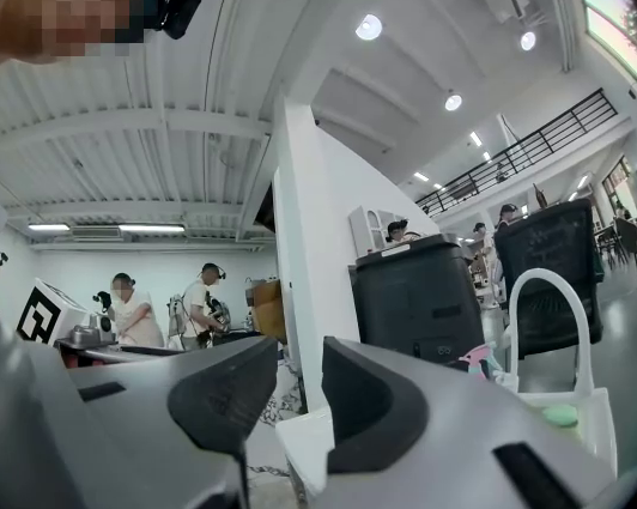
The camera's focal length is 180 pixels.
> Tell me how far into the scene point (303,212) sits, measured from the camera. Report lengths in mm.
Close to 887mm.
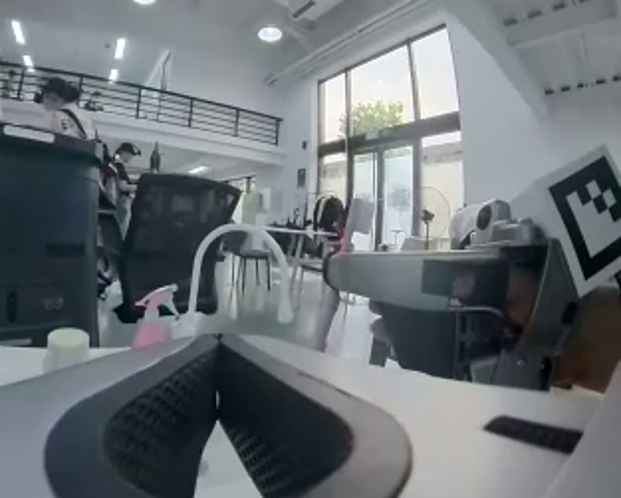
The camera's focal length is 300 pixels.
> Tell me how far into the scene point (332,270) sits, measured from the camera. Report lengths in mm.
Close to 194mm.
